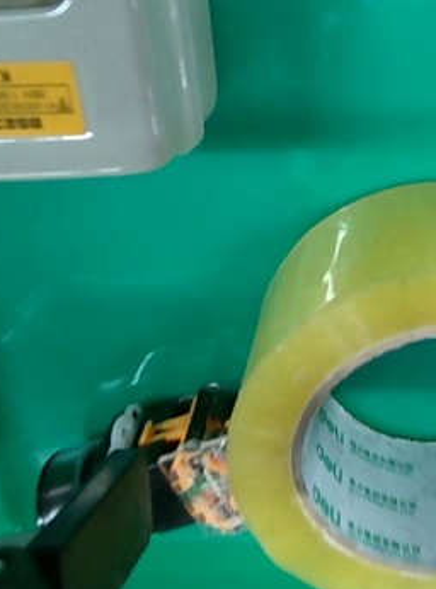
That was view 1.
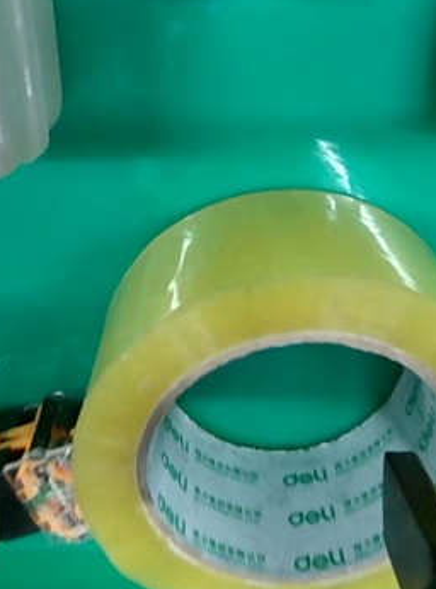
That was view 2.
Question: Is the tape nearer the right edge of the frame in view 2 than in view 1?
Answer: no

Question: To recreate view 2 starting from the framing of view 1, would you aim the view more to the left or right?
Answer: right

